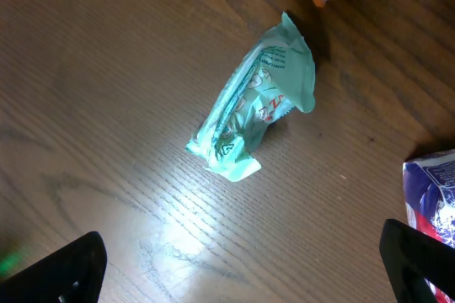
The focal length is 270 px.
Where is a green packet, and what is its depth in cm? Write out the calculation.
Pixel: (259, 89)
Edge pixels: (207, 168), (308, 48)
Apparent size = √((308 − 207)² + (168 − 48)²) = 157 px
True size ≈ 10.1 cm
Distance = focal length × true size / apparent size = 270 × 10.1 / 157 = 17.4 cm
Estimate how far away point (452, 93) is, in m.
0.19
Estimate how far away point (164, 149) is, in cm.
23.7
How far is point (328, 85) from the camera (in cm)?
20.3
